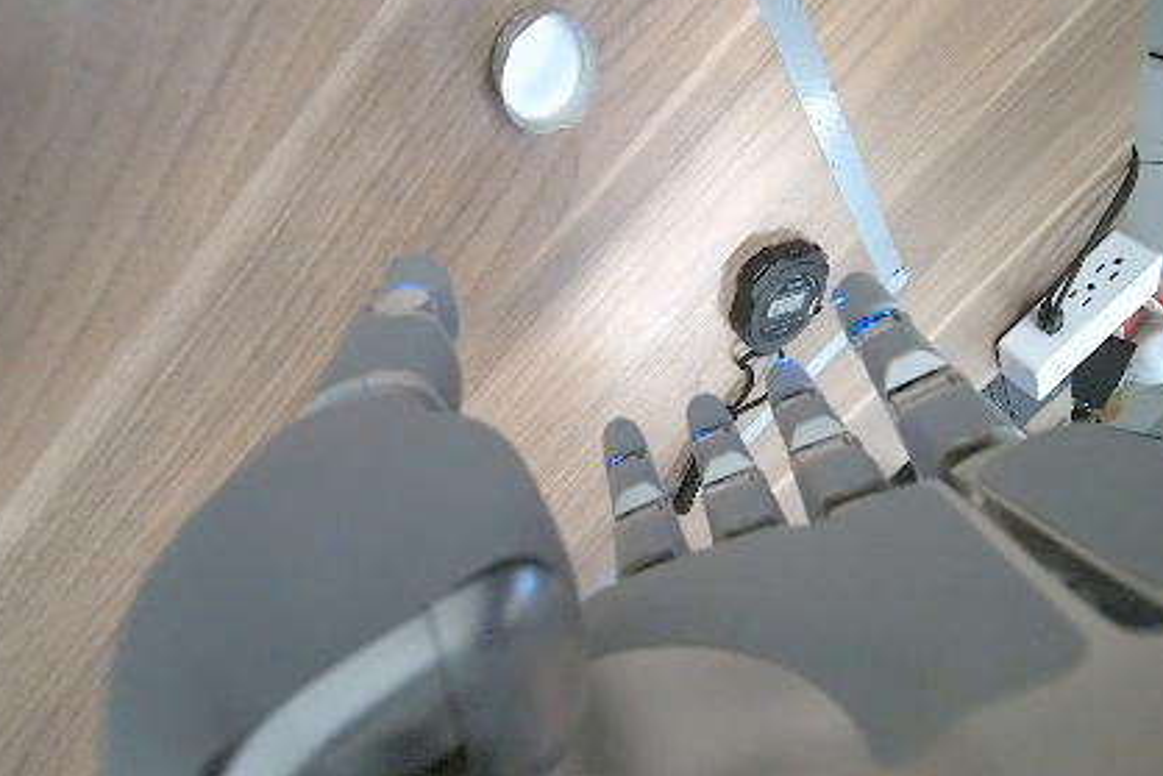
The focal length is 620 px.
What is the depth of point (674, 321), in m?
0.357
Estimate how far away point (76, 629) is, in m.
0.286
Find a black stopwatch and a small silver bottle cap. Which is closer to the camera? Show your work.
Black stopwatch: at (788, 290), depth: about 36.2 cm
Small silver bottle cap: at (543, 70), depth: about 23.4 cm
Compare the depths: 23.4 < 36.2
Answer: small silver bottle cap
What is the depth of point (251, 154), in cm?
21.0
